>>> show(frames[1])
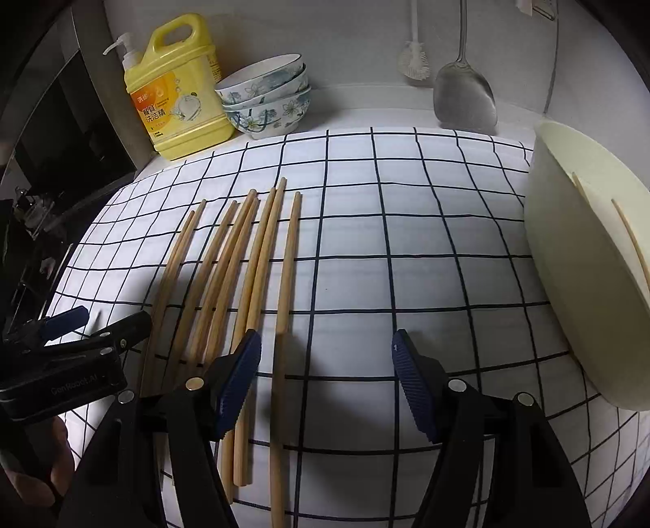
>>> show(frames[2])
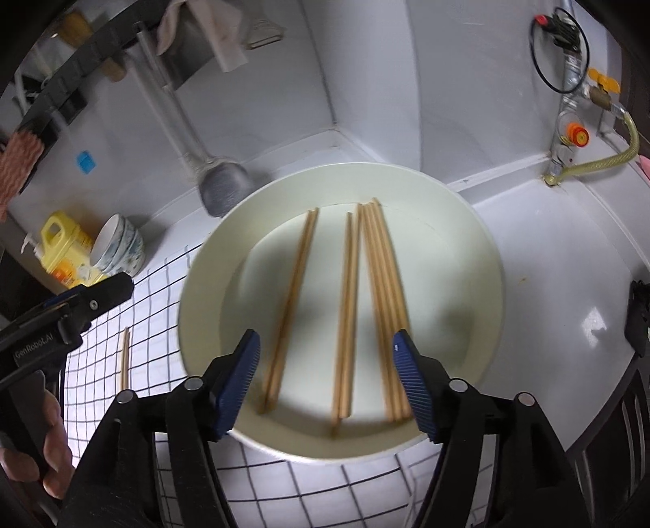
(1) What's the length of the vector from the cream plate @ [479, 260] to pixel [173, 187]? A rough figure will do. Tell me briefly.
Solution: About 507 mm apart.
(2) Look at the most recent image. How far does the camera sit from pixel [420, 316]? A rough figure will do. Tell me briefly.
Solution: 211 mm, roughly.
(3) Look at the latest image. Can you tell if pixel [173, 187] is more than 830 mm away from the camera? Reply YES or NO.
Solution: NO.
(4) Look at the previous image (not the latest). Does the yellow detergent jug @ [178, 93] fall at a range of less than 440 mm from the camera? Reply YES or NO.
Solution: YES.
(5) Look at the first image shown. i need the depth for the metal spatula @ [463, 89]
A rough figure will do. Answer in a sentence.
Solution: I'd say 210 mm.
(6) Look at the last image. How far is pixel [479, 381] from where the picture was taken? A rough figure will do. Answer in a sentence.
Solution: Its depth is about 125 mm.
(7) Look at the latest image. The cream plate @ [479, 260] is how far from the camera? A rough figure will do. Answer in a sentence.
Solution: The camera is 189 mm from the cream plate @ [479, 260].
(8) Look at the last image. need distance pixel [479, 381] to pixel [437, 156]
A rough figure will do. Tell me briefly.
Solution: Close to 225 mm.
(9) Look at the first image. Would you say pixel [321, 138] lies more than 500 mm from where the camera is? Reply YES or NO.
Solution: NO.
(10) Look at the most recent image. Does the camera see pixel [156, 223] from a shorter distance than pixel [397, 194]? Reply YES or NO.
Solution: NO.
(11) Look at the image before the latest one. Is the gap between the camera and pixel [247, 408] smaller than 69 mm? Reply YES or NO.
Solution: NO.
